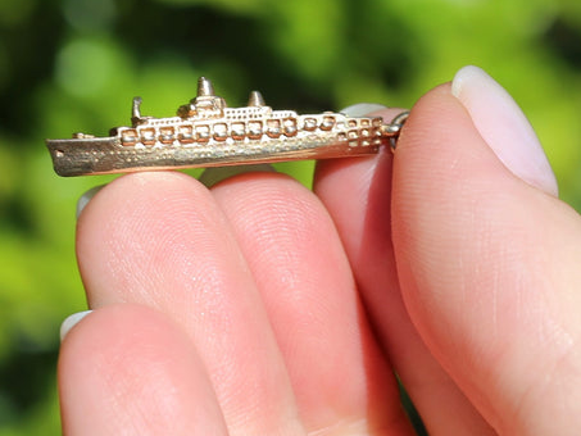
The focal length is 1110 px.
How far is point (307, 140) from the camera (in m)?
0.116
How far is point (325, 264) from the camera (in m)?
0.117
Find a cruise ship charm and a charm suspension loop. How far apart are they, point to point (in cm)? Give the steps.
Cruise ship charm: at (221, 139), depth ≈ 11.4 cm
Charm suspension loop: at (395, 128), depth ≈ 11.5 cm
Offset in the image plane ≈ 1.8 cm
Depth offset = 11.5 - 11.4 = 0.1 cm
Distance = √(offset in the image plane² + depth offset²) = √(1.8² + 0.1²) = 1.8 cm
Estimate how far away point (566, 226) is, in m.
0.099
